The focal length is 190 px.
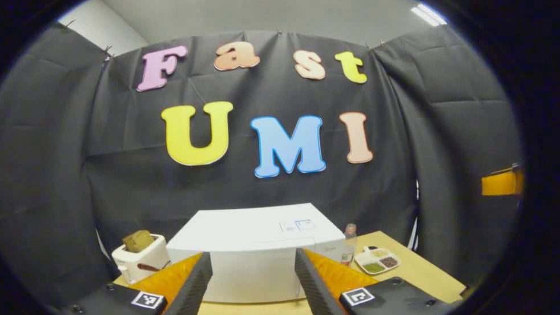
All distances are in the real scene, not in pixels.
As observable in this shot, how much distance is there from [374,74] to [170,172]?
4.848 ft

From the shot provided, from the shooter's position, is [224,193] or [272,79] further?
[272,79]

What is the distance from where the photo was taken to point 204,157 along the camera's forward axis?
76.5cm

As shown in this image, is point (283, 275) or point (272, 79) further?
point (272, 79)

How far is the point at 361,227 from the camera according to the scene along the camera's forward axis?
90.4 cm

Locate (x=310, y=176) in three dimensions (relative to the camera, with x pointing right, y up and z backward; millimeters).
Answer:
(156, -106, -898)

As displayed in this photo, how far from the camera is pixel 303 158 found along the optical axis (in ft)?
2.903

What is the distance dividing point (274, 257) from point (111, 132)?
98.2 centimetres

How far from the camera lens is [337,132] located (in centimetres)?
95.3

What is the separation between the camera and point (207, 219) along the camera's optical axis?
0.509 m

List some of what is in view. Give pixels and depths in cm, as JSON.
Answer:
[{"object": "toaster", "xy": [140, 257], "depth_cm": 35.5}]

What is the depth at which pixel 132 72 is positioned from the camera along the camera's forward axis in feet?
2.287

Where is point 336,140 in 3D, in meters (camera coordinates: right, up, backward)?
(0.305, 0.105, -0.945)

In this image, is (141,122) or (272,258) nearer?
(272,258)

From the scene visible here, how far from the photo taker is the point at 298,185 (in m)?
0.877

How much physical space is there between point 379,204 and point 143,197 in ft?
4.155

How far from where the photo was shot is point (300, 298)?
1.216 ft

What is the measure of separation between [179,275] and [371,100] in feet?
4.194
